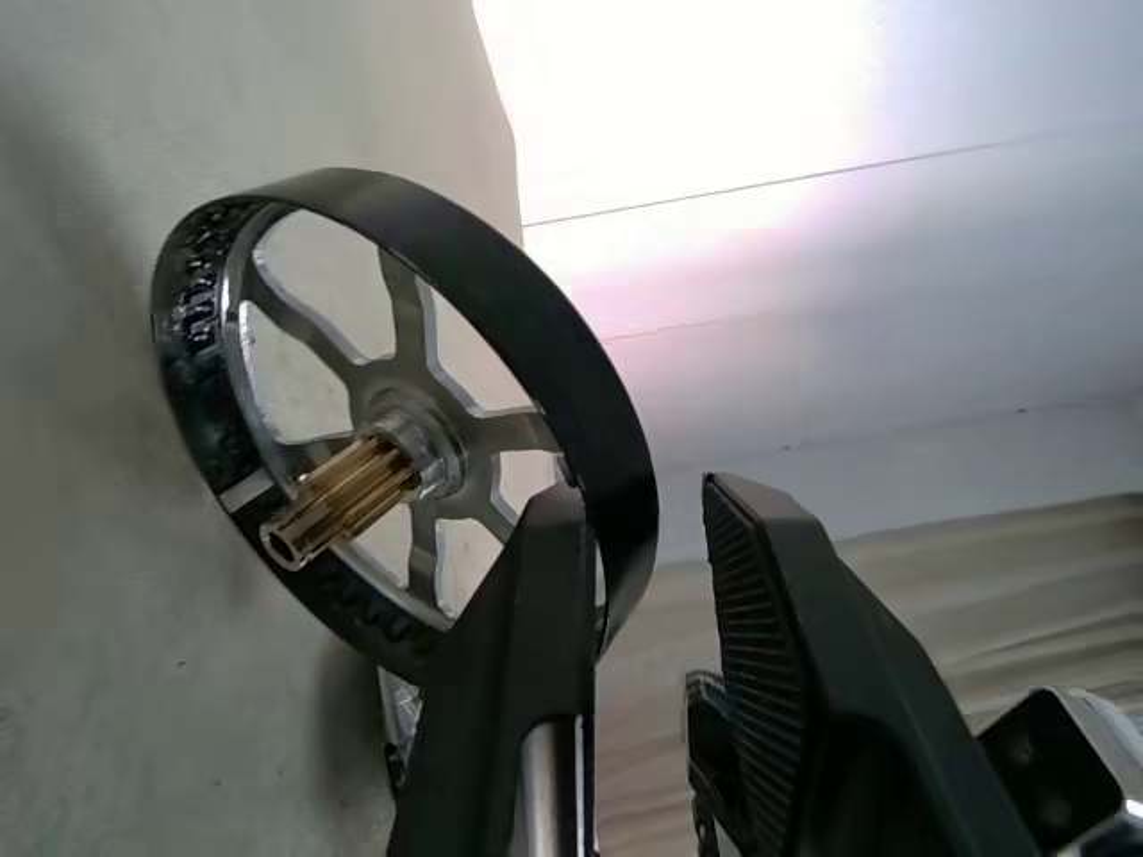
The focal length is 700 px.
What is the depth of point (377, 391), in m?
0.12
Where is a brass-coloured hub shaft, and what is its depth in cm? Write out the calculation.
Location: (347, 495)
Edge pixels: (268, 551), (402, 455)
Size in pixels = √((402 − 268)² + (551 − 455)²) = 165 px
Actual size ≈ 2.8 cm
Distance from the camera = focal length × actual size ÷ size in pixels = 700 × 2.8 ÷ 165 = 11.9 cm
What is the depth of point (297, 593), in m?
0.14
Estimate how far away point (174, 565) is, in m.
0.12
